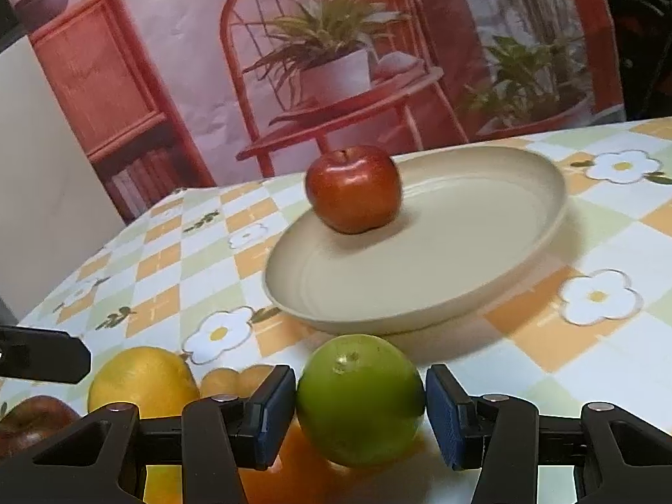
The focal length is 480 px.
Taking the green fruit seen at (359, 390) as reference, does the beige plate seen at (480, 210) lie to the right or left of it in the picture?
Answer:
Right
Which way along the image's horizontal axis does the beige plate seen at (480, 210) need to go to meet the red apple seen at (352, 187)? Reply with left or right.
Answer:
Left
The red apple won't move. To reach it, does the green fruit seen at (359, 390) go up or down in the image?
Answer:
Up
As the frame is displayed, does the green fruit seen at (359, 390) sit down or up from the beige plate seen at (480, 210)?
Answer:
Down
